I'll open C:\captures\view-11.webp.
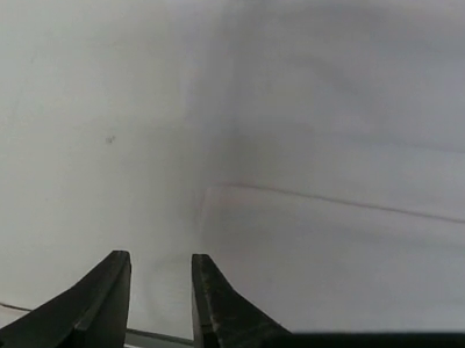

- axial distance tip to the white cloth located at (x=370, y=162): 4.7 cm
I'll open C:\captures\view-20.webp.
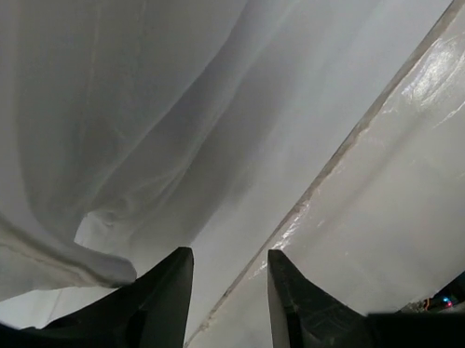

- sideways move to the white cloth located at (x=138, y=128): 3.0 cm to the left
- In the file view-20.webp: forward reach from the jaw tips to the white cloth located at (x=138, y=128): 1.5 cm
